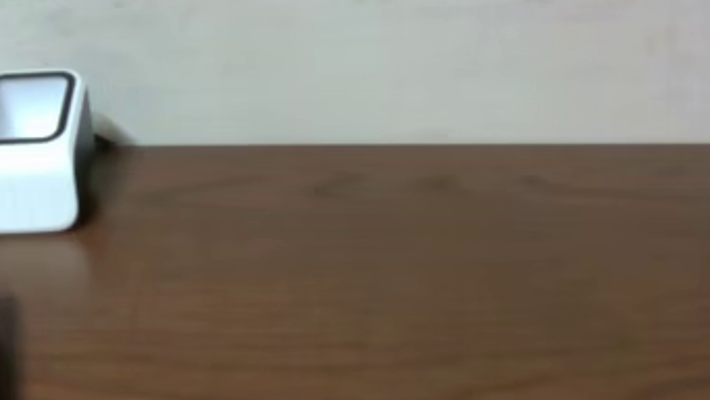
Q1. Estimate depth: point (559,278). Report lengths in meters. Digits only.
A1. 0.444

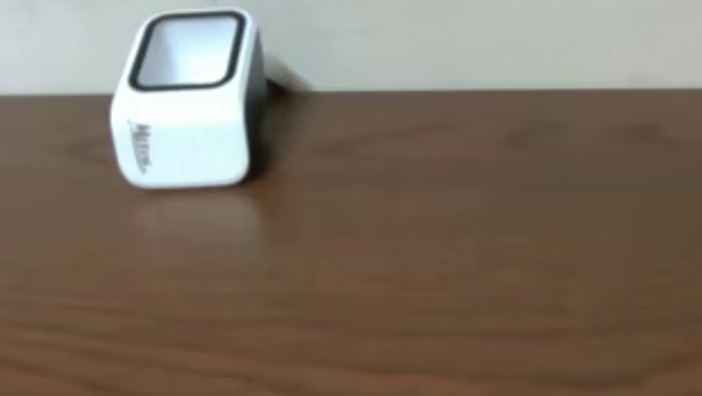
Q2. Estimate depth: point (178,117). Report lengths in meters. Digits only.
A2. 0.482

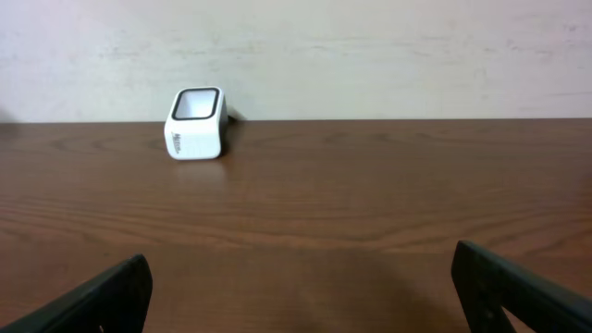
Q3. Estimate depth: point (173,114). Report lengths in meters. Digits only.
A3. 0.482

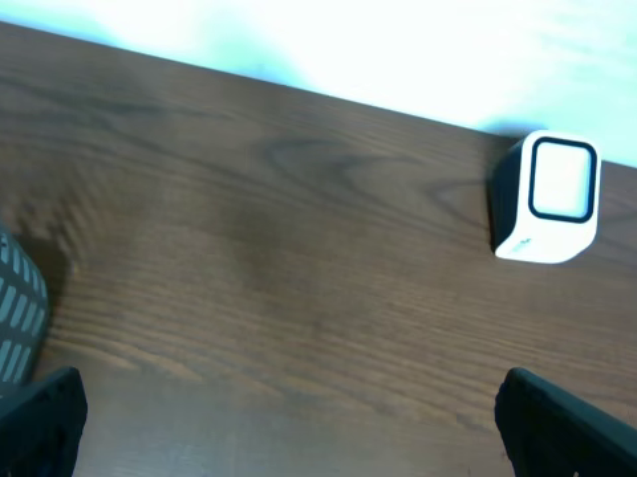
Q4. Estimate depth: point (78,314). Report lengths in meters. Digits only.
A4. 0.387

